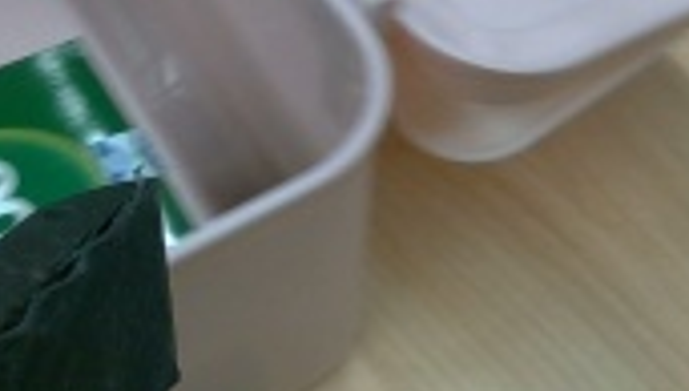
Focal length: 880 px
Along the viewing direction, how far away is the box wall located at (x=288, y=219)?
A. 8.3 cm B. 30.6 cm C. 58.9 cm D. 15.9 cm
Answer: D. 15.9 cm
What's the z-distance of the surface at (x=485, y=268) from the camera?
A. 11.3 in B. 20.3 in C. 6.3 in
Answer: A. 11.3 in
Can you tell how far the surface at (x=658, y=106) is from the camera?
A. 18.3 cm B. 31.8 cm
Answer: B. 31.8 cm
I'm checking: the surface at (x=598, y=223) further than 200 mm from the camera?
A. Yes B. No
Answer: A. Yes
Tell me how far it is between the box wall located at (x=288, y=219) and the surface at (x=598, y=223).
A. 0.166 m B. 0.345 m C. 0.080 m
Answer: A. 0.166 m
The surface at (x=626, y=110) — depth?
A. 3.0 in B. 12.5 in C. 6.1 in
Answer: B. 12.5 in
